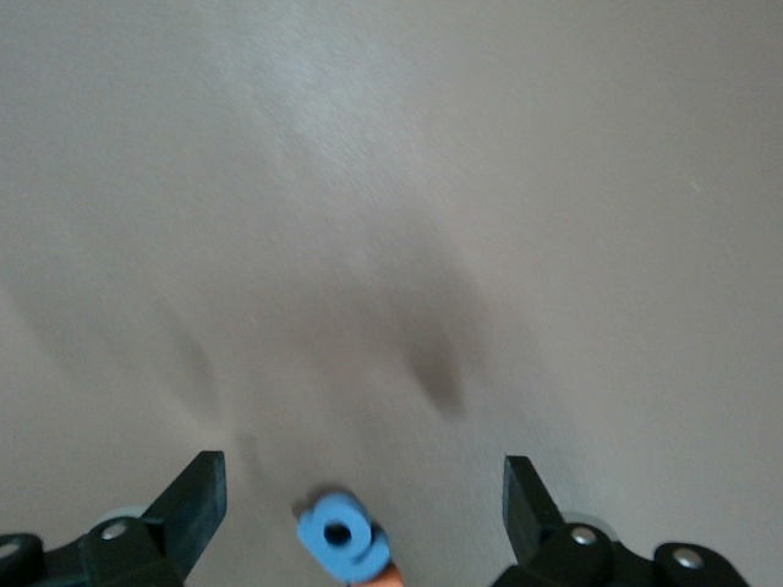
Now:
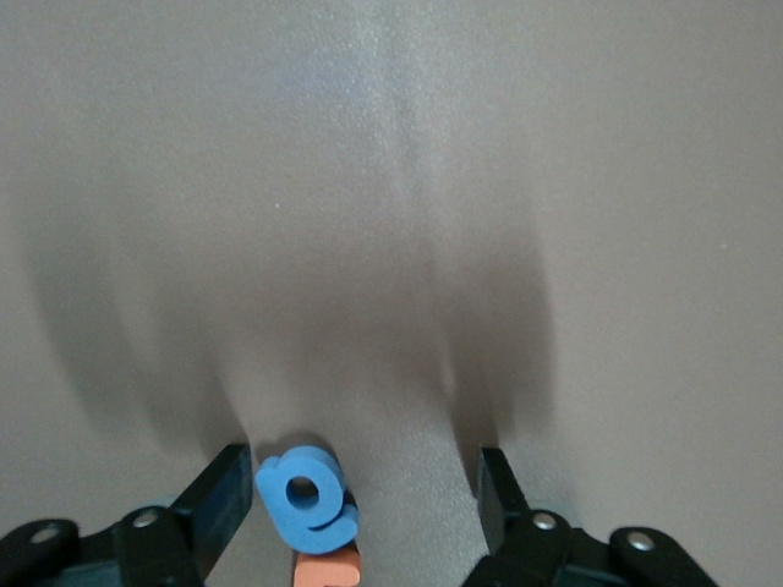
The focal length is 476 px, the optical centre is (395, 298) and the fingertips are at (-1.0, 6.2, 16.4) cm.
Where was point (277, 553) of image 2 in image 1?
out of view
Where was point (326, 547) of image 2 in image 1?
[367, 572]
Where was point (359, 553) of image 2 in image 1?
[397, 568]
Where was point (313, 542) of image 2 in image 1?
[356, 571]
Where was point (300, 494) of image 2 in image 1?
[336, 538]
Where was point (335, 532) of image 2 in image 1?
[372, 558]
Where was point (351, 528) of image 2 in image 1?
[384, 552]
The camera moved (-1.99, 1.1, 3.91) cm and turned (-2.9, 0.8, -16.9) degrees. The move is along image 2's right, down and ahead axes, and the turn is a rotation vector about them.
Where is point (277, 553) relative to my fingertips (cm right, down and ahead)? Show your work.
Match in image 1: out of view, so can't triangulate
Depth ≈ 15.4 cm
Right of the camera = (x − centre x) × depth ÷ focal length = (277 − 395) × 15.4 ÷ 476 = -3.8 cm
Down from the camera = (y − centre y) × depth ÷ focal length = (553 − 298) × 15.4 ÷ 476 = 8.2 cm
Offset = (right, down, depth) − fingertips = (-3.8, 8.2, 15.4) − (-1.0, 6.2, 16.4) = (-2.8, 2.0, -1.0) cm
Between the fingers? no
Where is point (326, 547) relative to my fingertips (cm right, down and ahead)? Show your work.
Match in image 1: (367, 572)
Lens distortion: small
Without the rotation = (367, 572) rotated by (2.9, -0.8, 16.9) degrees = (288, 521)
Disparity in x = 288 − 326 = -38 px
Pixels from centre = 288 − 395 = -107 px
Depth = (focal length × move right − pixels from centre × move ahead) ÷ disparity = (476 × (-1.99) − (-107) × 3.91) ÷ (-38) = (-947.24 − (-418.37)) ÷ (-38) = -528.87 ÷ (-38) = 13.9 cm
Right of the camera = (x − centre x) × depth ÷ focal length = (326 − 395) × 13.9 ÷ 476 = -2.0 cm
Down from the camera = (y − centre y) × depth ÷ focal length = (547 − 298) × 13.9 ÷ 476 = 7.3 cm
Offset = (right, down, depth) − fingertips = (-2.0, 7.3, 13.9) − (-1.0, 6.2, 16.4) = (-1.0, 1.1, -2.5) cm
Between the fingers? maybe
